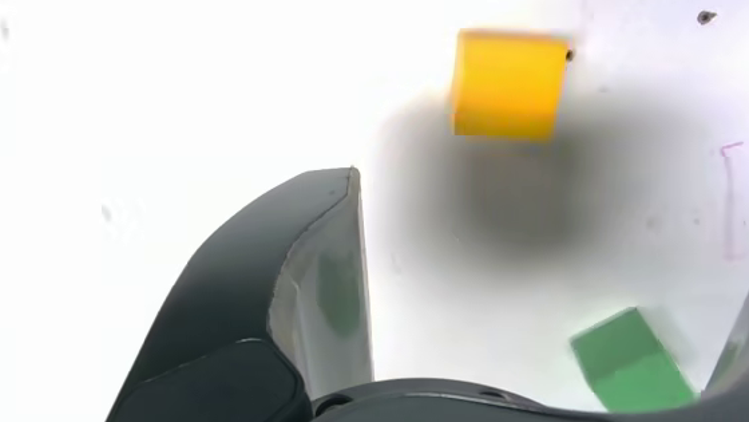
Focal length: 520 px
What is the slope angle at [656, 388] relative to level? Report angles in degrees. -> 5
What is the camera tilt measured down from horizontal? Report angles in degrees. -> 67
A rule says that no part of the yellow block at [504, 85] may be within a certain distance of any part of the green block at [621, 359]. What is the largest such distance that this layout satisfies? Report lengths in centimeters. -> 12.3
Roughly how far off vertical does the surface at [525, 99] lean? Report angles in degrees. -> 83
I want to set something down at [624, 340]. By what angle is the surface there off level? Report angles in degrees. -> 87
